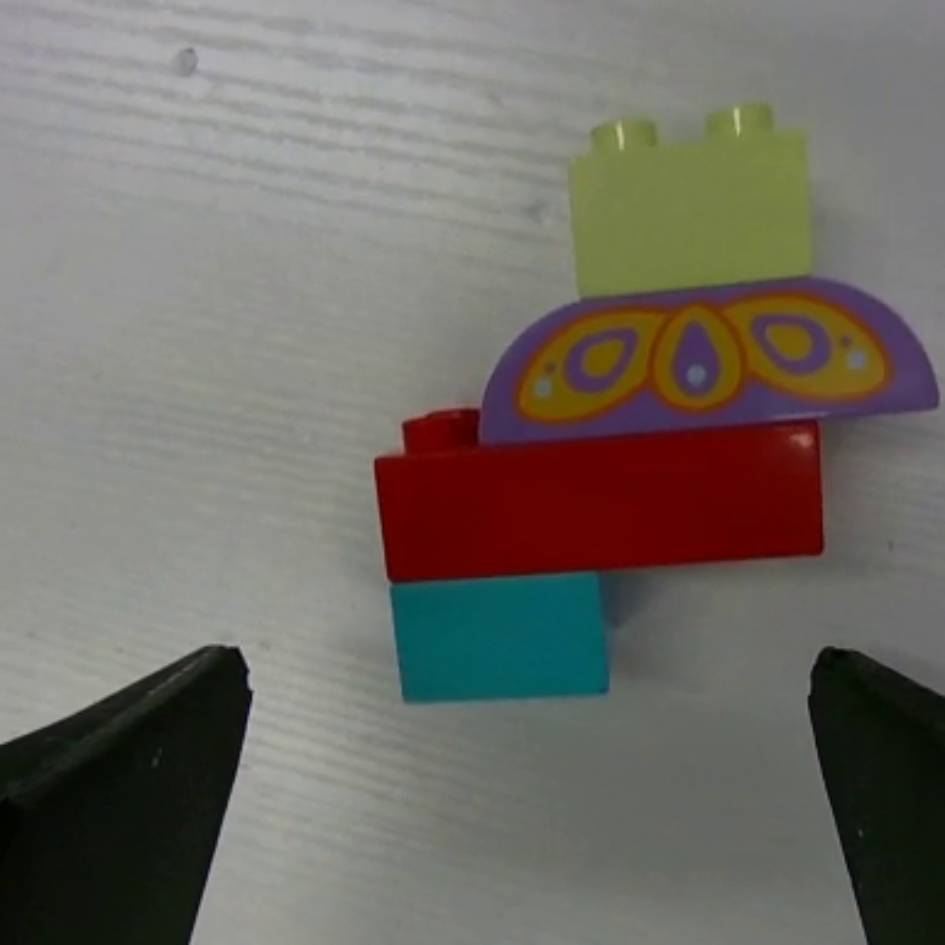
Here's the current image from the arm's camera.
<question>Suppose the picture is rotated 270 degrees counterclockwise. Is the red lego at pixel x=708, y=495 then in the top or bottom half?</question>
<answer>bottom</answer>
<question>As the camera sees it, on which side, right or left, is the cyan lego at pixel x=517, y=635 free to be touched without a sideways swipe also catching the red lego at pixel x=708, y=495?</question>
<answer>left</answer>
